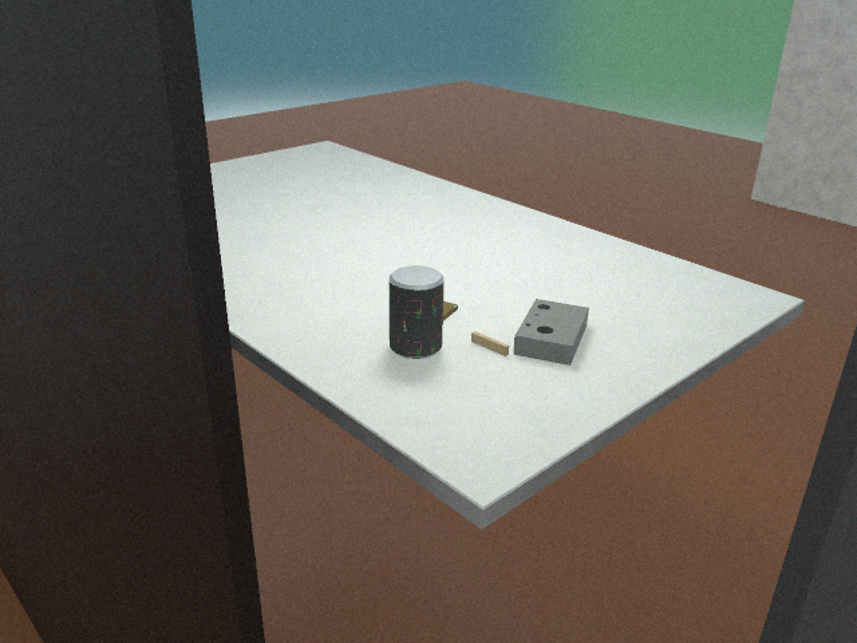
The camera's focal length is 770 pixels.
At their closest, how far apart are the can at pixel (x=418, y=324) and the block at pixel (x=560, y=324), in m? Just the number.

0.10

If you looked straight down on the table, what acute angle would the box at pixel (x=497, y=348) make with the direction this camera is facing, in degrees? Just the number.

49

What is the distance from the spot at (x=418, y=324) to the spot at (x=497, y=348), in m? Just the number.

0.12

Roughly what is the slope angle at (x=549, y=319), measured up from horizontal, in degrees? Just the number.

1

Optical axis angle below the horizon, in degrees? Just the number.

27

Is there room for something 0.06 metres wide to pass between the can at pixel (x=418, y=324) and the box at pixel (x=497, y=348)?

No.

